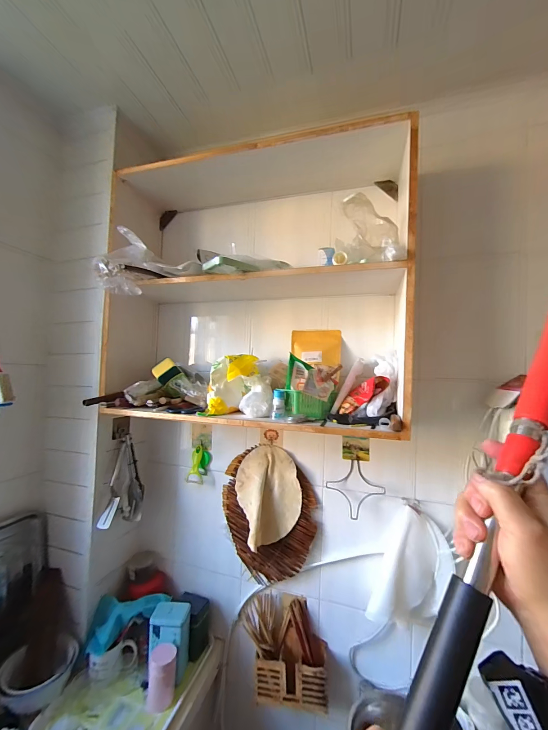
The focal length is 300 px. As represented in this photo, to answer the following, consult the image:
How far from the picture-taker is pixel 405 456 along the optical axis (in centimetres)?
79.6

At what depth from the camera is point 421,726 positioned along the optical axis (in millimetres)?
230

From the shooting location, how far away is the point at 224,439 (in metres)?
0.943

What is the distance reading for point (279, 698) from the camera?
77.2cm

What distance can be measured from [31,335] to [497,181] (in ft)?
3.979

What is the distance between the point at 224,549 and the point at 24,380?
27.71 inches

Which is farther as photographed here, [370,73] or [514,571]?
[370,73]

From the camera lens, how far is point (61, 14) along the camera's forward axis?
0.636 metres

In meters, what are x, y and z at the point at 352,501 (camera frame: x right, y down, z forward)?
(0.214, 0.375, 0.816)

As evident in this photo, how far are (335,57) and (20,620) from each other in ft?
5.152

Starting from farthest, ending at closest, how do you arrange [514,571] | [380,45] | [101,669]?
1. [101,669]
2. [380,45]
3. [514,571]

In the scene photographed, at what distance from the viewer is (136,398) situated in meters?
0.771

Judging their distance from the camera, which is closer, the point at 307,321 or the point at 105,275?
the point at 105,275

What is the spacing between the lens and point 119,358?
0.835 meters

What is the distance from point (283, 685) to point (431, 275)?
3.743 ft

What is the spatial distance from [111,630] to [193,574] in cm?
23.6

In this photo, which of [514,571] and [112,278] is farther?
[112,278]

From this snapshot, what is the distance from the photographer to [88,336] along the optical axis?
907 mm

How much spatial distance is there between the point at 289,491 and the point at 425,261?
28.82 inches

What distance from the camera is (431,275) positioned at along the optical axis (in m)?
0.800

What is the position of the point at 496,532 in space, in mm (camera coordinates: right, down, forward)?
(198, 150, 265)

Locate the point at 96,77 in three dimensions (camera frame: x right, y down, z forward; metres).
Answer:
(-0.454, -0.736, 0.760)

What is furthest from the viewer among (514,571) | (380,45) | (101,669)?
(101,669)
